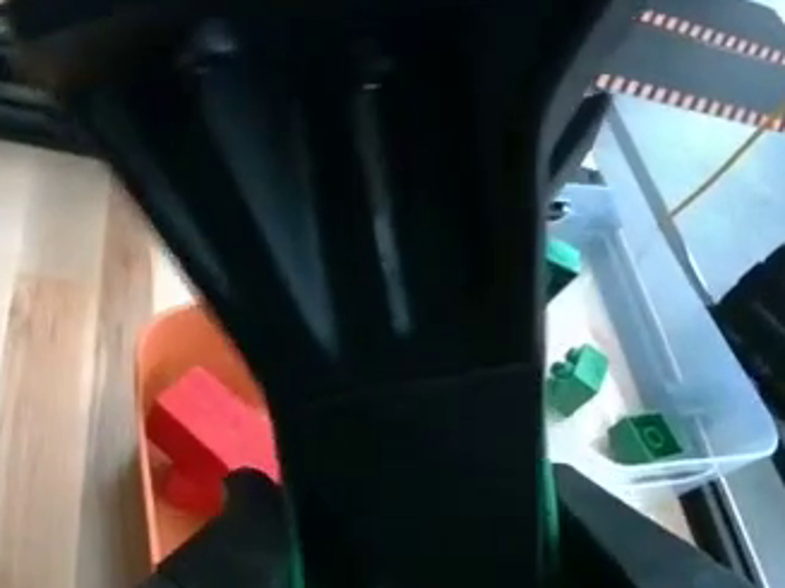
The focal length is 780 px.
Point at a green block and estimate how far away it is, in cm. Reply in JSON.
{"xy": [644, 442], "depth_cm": 47.4}
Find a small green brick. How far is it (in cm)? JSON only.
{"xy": [570, 262], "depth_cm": 52.3}
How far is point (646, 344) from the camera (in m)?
0.54
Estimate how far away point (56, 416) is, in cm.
37.7
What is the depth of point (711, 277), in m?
2.29
